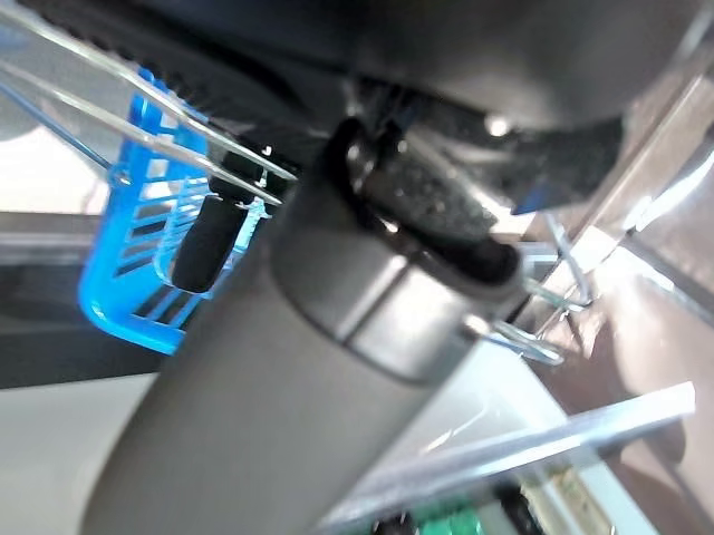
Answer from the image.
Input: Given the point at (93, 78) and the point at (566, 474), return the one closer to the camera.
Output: point at (93, 78)
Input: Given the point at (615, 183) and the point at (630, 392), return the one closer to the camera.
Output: point at (615, 183)
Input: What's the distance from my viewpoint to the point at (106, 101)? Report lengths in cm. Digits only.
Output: 49.4
